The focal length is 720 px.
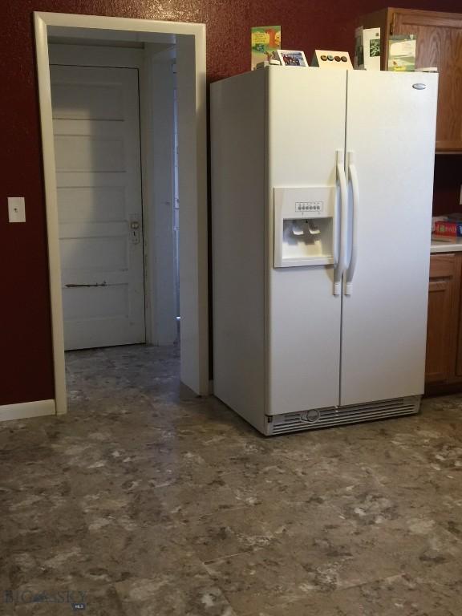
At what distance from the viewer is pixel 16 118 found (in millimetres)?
3562

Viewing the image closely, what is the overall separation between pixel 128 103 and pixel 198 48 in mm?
1394

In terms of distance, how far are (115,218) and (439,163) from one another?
7.46 feet

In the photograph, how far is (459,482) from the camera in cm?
306

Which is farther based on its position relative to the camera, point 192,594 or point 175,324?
point 175,324

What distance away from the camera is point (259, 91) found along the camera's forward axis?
3.31m

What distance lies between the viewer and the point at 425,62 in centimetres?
396

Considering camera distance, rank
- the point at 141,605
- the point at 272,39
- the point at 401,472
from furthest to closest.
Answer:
the point at 272,39
the point at 401,472
the point at 141,605

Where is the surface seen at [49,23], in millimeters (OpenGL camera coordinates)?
(-893, 1398, -3521)

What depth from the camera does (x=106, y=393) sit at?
4258 millimetres

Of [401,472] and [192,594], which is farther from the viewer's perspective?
[401,472]

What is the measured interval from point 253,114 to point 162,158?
1877 millimetres

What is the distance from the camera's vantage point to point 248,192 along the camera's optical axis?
11.5ft

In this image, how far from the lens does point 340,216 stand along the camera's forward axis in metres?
3.44

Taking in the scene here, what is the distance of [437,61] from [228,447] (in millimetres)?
2406

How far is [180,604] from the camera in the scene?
2223 millimetres

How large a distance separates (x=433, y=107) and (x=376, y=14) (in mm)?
738

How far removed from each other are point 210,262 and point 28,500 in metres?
1.71

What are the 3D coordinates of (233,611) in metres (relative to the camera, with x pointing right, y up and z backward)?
(0.01, -0.93, -2.19)

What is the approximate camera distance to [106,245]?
5.21 meters

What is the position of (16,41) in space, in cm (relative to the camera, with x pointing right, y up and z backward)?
(-105, 130, -350)

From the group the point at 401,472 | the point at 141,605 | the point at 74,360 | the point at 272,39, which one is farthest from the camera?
the point at 74,360

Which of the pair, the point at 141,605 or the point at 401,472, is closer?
the point at 141,605
